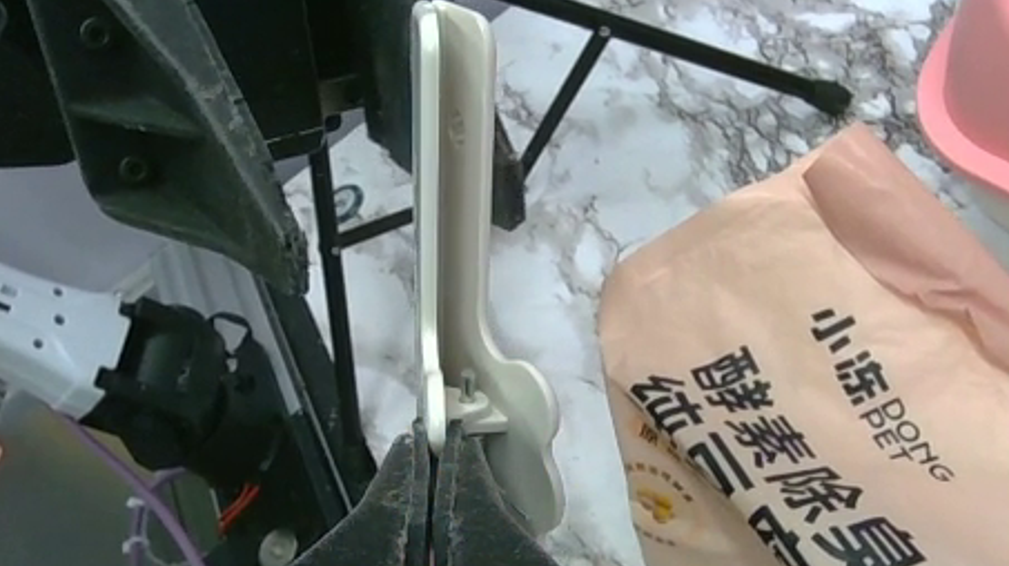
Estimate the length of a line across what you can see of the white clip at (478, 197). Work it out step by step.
True span ≈ 7.9 cm
Edges: (469, 10), (491, 464)
Span in the image = √((491 - 469)² + (464 - 10)²) = 455 px
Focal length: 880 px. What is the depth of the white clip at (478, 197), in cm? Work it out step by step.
Distance from the camera = focal length × true span / span in the image = 880 × 7.9 / 455 = 15.3 cm
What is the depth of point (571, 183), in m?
0.621
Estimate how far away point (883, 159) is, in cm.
27.5
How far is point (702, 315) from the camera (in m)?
0.310
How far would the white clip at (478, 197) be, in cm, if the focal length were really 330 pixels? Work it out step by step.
Distance from the camera = focal length × true span / span in the image = 330 × 7.9 / 455 = 5.7 cm
